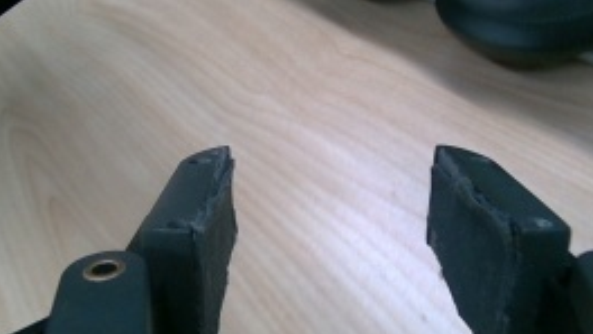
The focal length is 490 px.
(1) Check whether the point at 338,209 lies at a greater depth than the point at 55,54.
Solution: no
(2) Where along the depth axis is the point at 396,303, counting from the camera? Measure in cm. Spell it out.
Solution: nineteen centimetres
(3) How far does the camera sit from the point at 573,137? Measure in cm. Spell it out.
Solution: twenty-one centimetres
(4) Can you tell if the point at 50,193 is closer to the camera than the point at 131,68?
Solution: yes
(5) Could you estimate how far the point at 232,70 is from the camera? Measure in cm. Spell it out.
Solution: thirty centimetres
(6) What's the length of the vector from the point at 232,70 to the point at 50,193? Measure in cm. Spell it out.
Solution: thirteen centimetres
